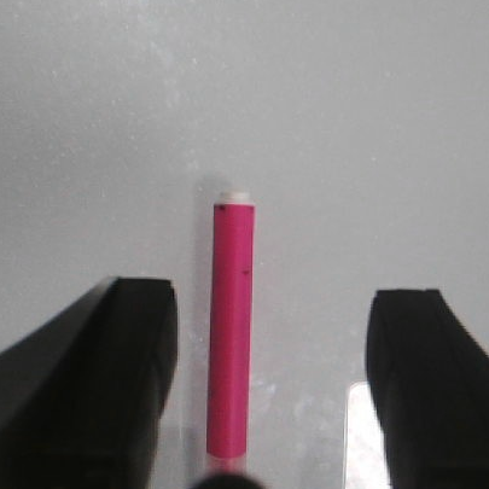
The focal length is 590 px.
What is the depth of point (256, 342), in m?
0.23
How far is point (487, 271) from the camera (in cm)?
25.2
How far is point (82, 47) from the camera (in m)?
0.23
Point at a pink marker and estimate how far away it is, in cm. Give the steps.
Pixel: (232, 210)
Opposite edges: (210, 330), (250, 332)
Apparent size = sqrt((250 - 210)**2 + (332 - 330)**2) = 40 px
Physical size ~ 1.5 cm
Distance = focal length * physical size / apparent size = 590 * 1.5 / 40 = 22.1 cm
